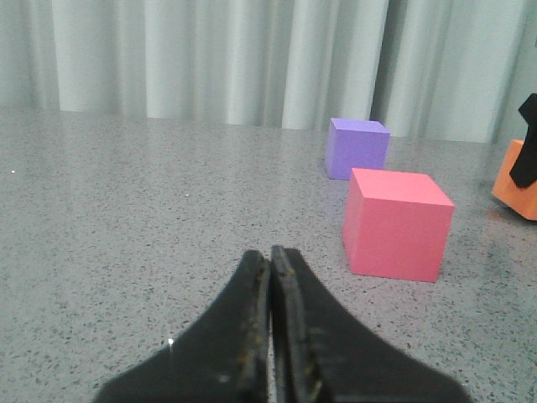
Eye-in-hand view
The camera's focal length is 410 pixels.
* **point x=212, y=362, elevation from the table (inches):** 4
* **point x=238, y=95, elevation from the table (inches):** 2
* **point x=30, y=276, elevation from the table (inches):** 0
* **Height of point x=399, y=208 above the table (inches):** 2
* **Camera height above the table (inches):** 6
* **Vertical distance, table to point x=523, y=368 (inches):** 0
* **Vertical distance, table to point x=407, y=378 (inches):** 5
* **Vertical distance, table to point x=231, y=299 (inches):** 4
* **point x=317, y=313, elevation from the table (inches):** 4
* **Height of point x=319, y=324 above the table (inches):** 4
